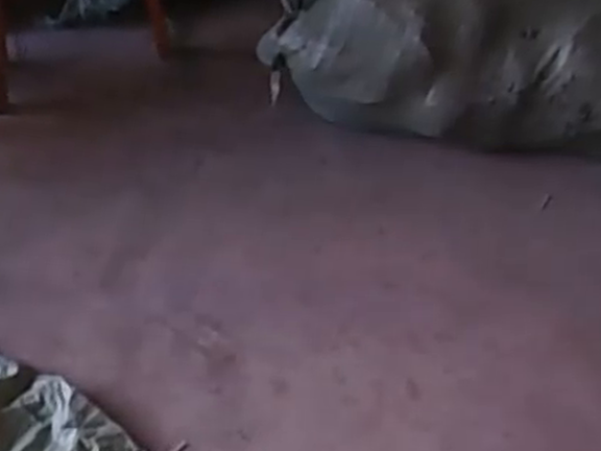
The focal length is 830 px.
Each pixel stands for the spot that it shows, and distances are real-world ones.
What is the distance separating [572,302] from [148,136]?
0.935 metres

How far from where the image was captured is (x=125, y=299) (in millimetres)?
1413

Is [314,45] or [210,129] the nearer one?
[314,45]

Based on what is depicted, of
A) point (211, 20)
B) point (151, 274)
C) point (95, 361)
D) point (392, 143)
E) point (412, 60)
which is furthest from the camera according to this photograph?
point (211, 20)

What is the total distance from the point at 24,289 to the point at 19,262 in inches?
2.49

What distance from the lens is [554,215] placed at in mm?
1706

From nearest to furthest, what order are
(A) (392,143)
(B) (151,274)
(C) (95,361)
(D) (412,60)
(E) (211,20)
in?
1. (C) (95,361)
2. (B) (151,274)
3. (D) (412,60)
4. (A) (392,143)
5. (E) (211,20)

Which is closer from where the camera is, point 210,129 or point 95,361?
point 95,361

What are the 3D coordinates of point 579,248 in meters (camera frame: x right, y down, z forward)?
(0.558, 0.046, 1.657)

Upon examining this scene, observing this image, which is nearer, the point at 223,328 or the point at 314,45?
the point at 223,328

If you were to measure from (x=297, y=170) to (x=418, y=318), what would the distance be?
462mm

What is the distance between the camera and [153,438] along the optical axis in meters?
1.217

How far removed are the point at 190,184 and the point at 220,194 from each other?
0.232 feet

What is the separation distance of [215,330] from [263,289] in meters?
0.124

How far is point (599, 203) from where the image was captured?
1704 millimetres

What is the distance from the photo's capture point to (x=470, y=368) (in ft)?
4.301

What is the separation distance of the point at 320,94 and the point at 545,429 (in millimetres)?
816

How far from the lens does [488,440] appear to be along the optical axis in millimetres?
1224

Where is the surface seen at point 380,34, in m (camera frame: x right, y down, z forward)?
(0.158, -0.377, 1.612)

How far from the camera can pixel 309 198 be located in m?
1.658

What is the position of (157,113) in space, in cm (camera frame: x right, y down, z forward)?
(-32.1, -25.2, 183.6)

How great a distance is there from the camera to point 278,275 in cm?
148.3

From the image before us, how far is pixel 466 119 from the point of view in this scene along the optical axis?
172.1cm
